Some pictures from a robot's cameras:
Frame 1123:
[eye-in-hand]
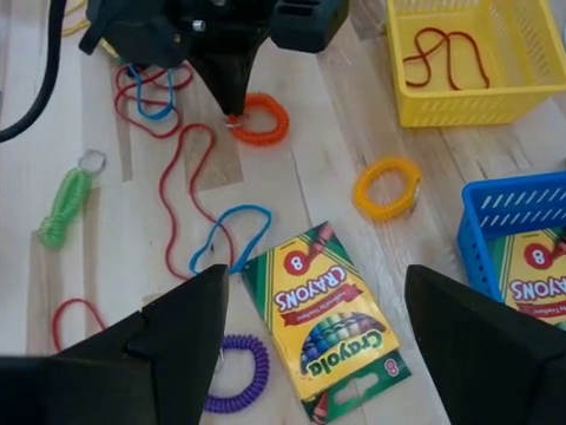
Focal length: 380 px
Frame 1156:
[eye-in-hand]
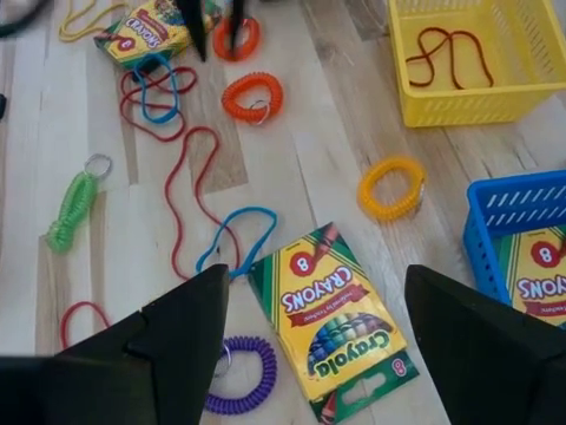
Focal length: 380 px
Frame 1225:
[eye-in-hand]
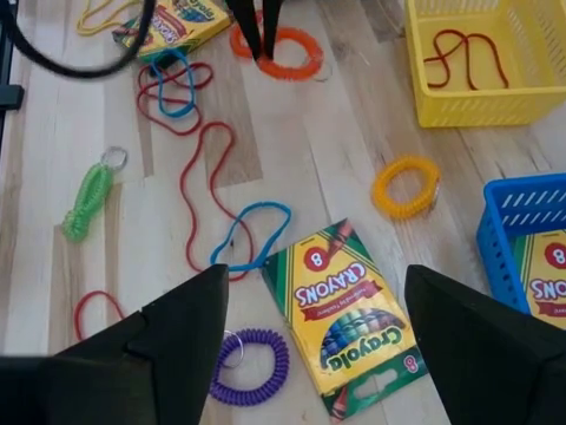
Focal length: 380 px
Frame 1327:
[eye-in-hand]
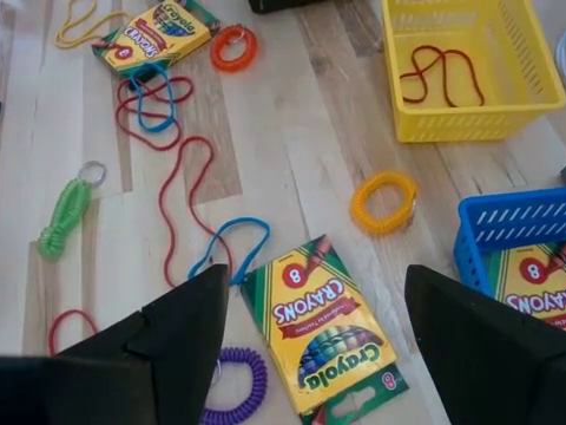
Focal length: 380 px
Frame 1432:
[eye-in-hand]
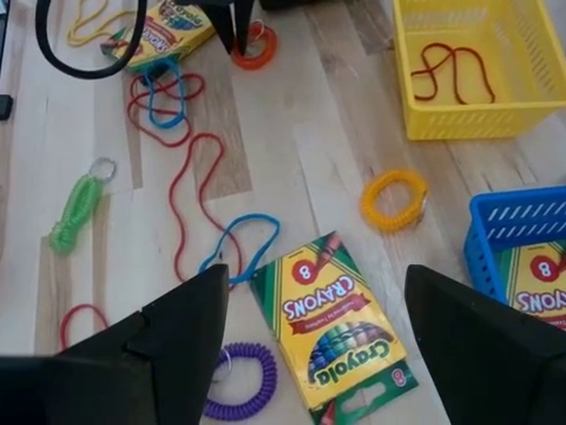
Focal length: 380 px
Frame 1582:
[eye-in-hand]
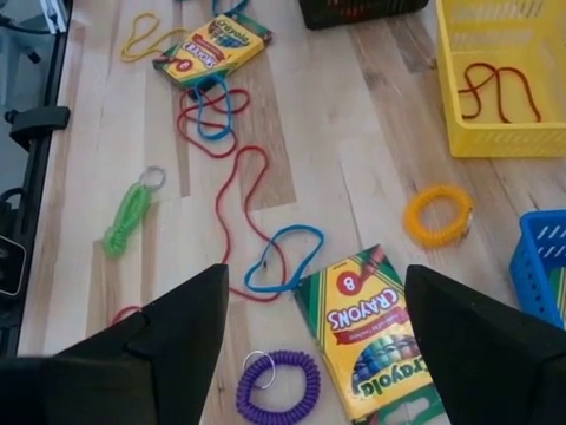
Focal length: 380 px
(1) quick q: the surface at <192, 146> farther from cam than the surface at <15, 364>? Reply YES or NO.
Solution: YES
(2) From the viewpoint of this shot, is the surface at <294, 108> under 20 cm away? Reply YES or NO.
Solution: NO
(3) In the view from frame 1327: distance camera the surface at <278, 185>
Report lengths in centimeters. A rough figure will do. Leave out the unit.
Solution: 31
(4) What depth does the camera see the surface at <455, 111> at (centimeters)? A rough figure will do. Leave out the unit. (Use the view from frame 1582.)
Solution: 28
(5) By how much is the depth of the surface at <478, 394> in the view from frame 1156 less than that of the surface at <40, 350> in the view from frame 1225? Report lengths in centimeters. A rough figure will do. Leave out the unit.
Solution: 20
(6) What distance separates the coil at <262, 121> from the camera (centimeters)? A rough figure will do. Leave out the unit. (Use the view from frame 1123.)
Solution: 33
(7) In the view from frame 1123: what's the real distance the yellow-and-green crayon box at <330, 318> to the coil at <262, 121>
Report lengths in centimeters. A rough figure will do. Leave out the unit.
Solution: 18
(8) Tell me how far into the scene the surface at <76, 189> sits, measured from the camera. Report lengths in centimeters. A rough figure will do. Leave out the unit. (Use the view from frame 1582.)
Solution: 35
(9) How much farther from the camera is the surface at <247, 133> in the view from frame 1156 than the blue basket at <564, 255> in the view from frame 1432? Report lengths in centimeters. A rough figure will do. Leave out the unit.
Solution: 7
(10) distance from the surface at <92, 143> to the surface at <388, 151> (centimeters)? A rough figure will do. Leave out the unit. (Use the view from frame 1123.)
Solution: 26
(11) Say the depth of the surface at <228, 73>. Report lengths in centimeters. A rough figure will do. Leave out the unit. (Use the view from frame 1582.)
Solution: 39
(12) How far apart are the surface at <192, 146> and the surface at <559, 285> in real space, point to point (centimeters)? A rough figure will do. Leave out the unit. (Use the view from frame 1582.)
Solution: 31
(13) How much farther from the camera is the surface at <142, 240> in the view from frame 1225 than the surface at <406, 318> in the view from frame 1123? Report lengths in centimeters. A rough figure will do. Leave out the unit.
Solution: 4
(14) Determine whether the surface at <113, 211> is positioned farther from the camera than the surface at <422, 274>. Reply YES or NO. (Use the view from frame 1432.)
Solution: YES
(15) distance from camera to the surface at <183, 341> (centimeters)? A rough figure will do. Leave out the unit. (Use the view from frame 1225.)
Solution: 7
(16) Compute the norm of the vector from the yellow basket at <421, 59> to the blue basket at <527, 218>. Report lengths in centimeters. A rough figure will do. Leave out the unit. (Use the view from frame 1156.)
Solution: 17
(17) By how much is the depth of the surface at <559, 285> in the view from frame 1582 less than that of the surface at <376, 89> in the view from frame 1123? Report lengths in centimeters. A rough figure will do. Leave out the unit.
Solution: 8
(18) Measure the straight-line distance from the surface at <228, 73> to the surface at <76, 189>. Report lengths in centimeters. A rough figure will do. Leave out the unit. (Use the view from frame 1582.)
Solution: 19
